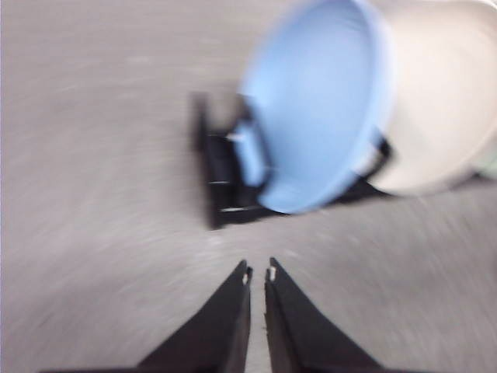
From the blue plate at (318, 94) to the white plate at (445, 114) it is thirteen centimetres.
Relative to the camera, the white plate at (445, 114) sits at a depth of thirty-six centimetres.
